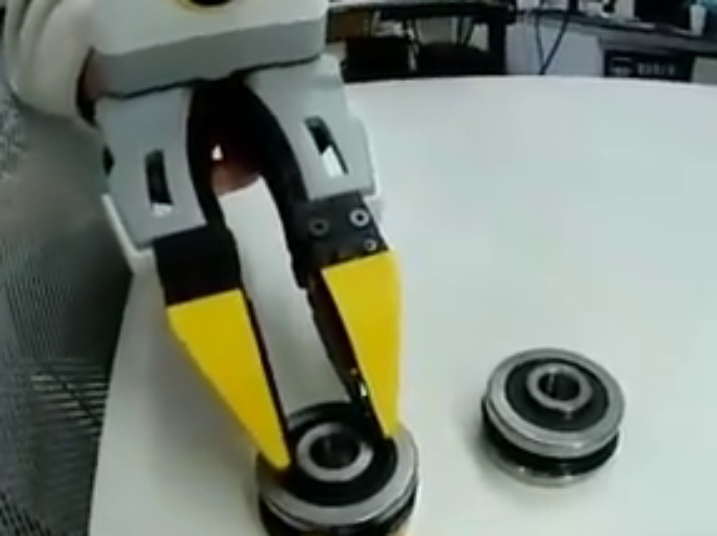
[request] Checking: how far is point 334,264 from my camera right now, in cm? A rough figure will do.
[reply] about 14 centimeters
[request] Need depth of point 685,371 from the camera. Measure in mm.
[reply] about 170 millimeters
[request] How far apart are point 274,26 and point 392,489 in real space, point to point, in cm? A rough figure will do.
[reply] about 14 centimeters
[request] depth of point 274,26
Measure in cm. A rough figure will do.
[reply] about 15 centimeters
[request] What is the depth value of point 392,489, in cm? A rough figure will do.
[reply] about 12 centimeters
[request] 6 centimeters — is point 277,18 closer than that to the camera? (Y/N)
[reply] N
